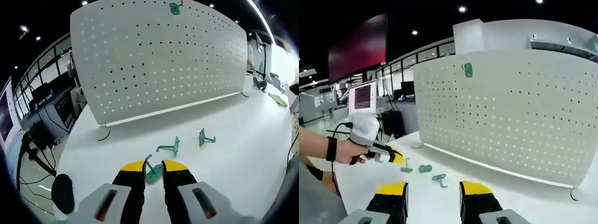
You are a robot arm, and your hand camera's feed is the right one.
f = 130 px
[request] I want the depth gap: how far behind the pegboard located at column 510, row 114 is the point at column 449, row 163?
[reply] 110 mm.
[request] Can you estimate how far the point at column 392, row 85 is from the pegboard located at column 510, row 114?
[reply] 5665 mm.
[request] How much is the distance from the point at column 520, row 109 to the point at column 341, row 200?
[reply] 578 mm.
